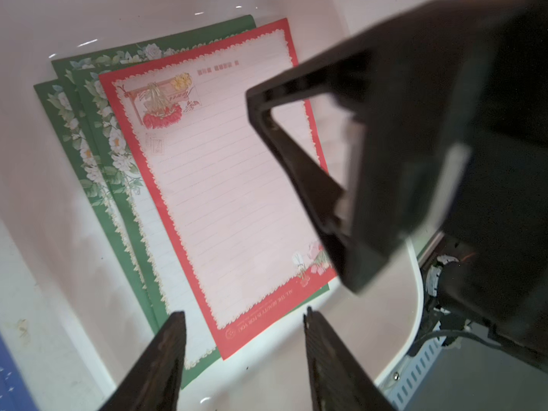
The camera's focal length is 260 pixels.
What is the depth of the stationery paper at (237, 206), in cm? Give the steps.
Physical span ≈ 25.1 cm
Edge pixels: (193, 49), (271, 324)
Span in the image = √((271 − 193)² + (324 − 49)²) = 286 px
Distance from the camera = focal length × physical span ÷ span in the image = 260 × 25.1 ÷ 286 = 22.8 cm
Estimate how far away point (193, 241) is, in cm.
22.5
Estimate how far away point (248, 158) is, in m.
0.243
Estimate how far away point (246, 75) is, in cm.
24.1
